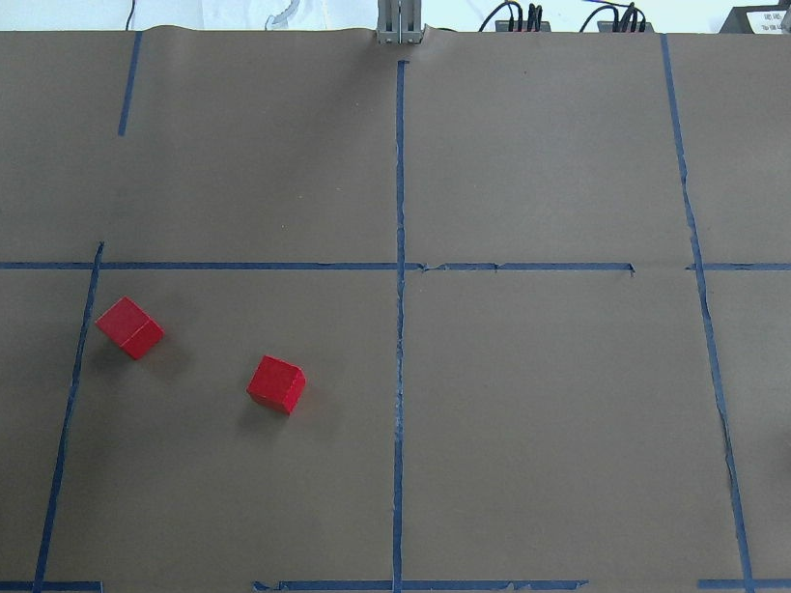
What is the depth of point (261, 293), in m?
0.887
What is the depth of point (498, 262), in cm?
90.4
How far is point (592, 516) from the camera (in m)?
0.788
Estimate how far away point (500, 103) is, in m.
0.994
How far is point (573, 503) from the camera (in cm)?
79.0
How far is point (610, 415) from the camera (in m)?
0.826
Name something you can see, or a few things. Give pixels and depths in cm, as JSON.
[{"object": "red block", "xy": [276, 383], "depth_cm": 78.8}, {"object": "aluminium frame post", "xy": [398, 22], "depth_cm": 98.9}, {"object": "red block far left side", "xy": [137, 333], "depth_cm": 80.7}]
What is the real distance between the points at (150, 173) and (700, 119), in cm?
79.4
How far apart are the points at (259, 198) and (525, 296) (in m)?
0.389
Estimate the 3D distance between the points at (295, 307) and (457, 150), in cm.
33.0
